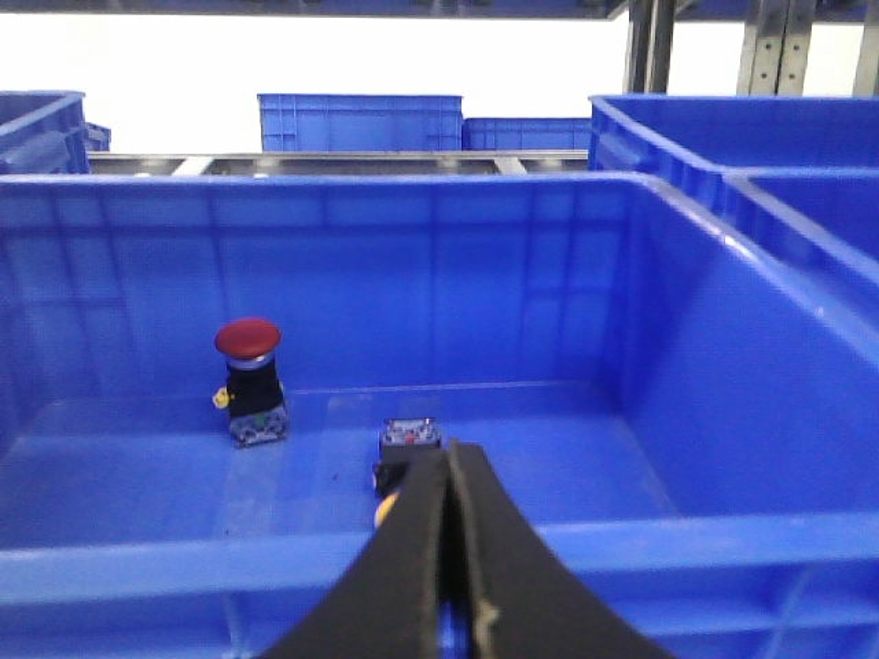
If the camera rolled a full turn around its lens axis, which side of the image would the red button at <249, 337> be on, right or left?
Answer:
left
In which direction, right or left, would the blue box at <651, 137> travel across the frame if it were brought toward the middle?
Answer:
left
